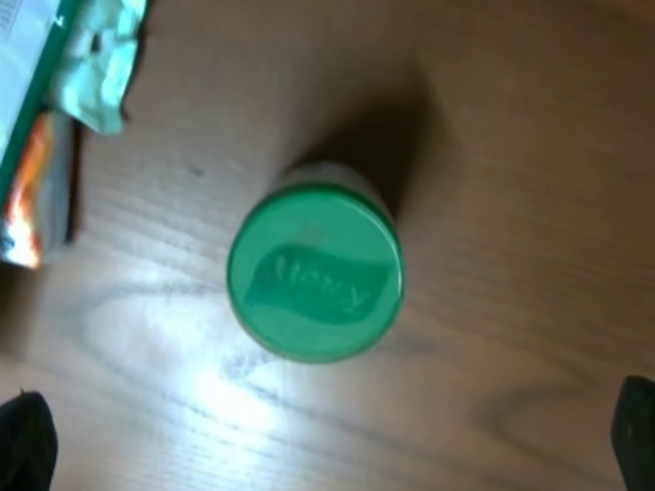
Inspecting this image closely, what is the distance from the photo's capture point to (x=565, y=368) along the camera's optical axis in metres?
0.299

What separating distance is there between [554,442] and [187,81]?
0.899 ft

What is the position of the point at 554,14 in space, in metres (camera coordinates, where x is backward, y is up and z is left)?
(-0.253, 0.107, -0.105)

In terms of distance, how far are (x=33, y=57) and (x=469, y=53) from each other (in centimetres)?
19.0

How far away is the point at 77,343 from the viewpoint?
302 millimetres

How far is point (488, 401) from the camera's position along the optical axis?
0.305 metres

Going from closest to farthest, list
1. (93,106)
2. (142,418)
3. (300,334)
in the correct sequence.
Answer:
(300,334) < (93,106) < (142,418)

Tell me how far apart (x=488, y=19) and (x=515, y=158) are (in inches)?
2.61

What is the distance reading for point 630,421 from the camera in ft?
0.298

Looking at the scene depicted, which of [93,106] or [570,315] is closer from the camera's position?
[93,106]

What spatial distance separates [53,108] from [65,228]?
6.2cm

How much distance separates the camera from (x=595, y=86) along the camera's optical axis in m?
0.261

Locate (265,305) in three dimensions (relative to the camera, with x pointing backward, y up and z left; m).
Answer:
(-0.199, -0.021, 0.022)

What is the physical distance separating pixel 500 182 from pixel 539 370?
0.345ft

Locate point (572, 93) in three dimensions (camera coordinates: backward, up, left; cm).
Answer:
(-26.2, 7.2, -11.6)

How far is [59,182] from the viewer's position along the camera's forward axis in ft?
0.863

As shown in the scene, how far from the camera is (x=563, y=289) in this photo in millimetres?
288

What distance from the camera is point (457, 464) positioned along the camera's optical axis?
1.037 ft

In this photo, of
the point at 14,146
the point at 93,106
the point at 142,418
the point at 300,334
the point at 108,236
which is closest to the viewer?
the point at 300,334

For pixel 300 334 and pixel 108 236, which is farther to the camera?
pixel 108 236

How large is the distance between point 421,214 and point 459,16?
0.312ft

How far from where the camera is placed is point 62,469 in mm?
324
